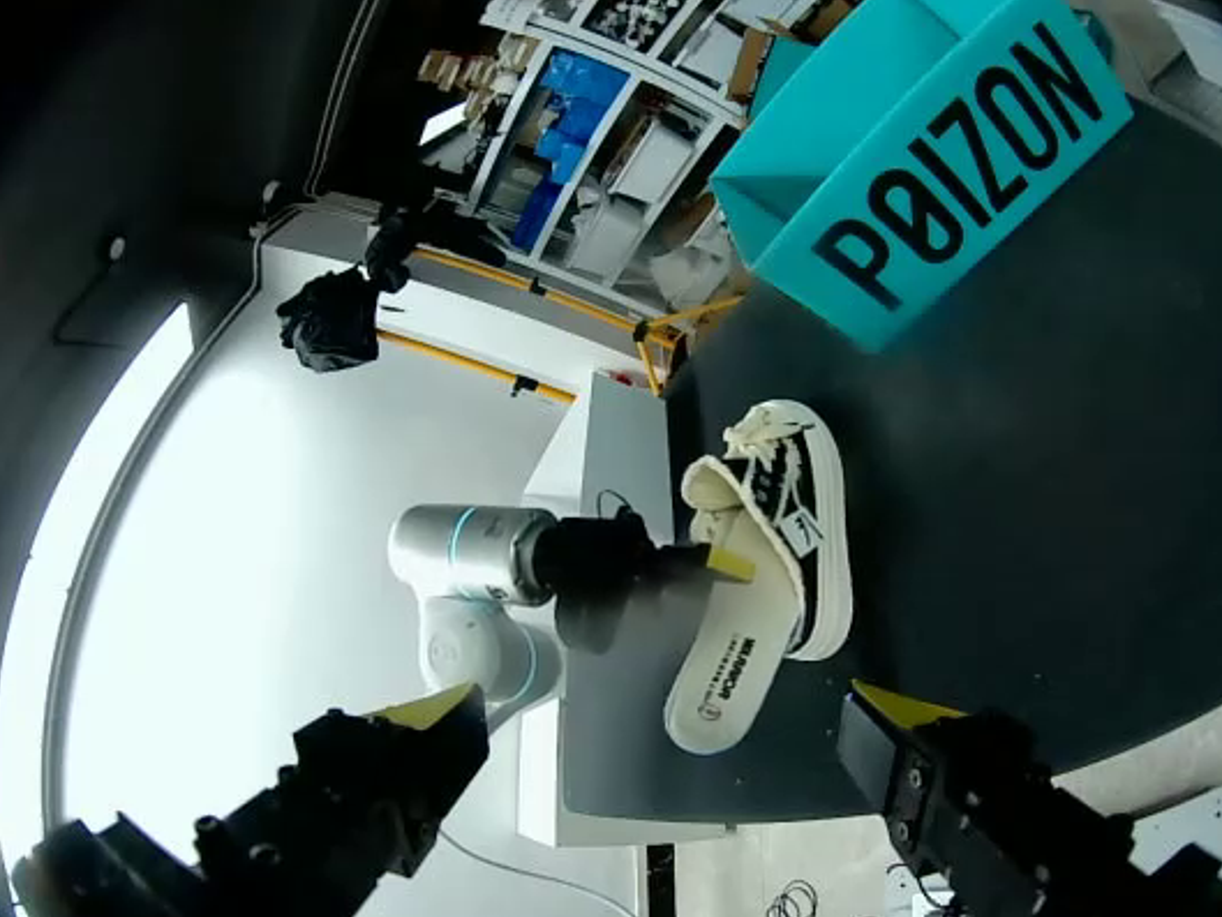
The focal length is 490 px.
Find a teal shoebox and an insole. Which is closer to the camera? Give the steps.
Teal shoebox: pixel (855, 215), depth ≈ 29.4 cm
Insole: pixel (742, 640), depth ≈ 35.3 cm
Depths: 29.4 < 35.3
Closer to the camera: teal shoebox
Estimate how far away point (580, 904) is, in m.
1.358
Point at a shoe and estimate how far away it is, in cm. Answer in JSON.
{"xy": [779, 470], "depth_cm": 40.3}
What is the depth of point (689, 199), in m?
2.204
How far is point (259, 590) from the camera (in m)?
1.271
